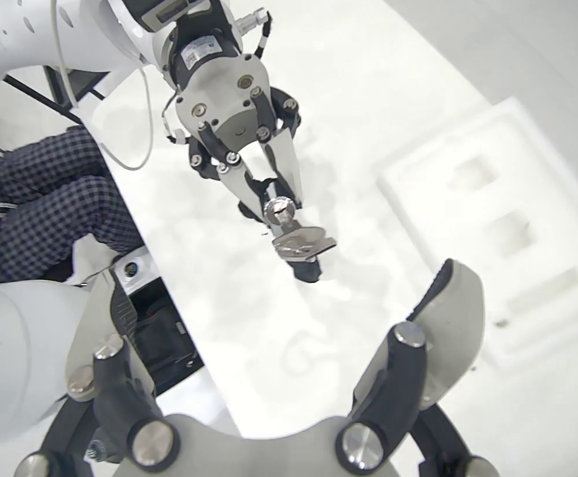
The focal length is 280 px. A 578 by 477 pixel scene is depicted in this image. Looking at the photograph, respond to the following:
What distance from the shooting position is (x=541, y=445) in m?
0.351

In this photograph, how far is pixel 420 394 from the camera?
2.75 inches

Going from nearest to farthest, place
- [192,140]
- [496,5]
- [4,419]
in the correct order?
[192,140], [4,419], [496,5]

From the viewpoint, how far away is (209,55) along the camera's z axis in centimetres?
21.2

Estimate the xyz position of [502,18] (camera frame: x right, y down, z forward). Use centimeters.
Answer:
(80.4, -82.8, 103.9)

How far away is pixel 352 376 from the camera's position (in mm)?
415

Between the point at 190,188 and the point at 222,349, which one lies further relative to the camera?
the point at 190,188

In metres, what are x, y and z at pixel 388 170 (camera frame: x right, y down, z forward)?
(0.138, -0.097, 0.405)

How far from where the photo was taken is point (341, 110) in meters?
0.472

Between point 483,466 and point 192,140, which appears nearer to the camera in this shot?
point 483,466

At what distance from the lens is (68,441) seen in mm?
61

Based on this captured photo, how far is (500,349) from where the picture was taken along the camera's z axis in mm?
349

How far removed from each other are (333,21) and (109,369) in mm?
606

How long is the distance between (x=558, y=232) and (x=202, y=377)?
2.554ft

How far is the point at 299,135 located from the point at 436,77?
230mm

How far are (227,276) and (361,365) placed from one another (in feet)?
0.849

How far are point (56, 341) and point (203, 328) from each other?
0.700 feet

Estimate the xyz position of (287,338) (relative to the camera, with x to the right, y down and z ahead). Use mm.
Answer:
(-5, 160, 443)

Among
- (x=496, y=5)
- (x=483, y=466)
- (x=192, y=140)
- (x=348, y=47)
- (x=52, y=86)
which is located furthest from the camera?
(x=496, y=5)

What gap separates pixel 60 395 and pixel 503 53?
1.571m

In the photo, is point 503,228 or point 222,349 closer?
point 503,228

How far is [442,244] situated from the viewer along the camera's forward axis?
1.256 ft

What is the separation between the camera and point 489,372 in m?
0.380
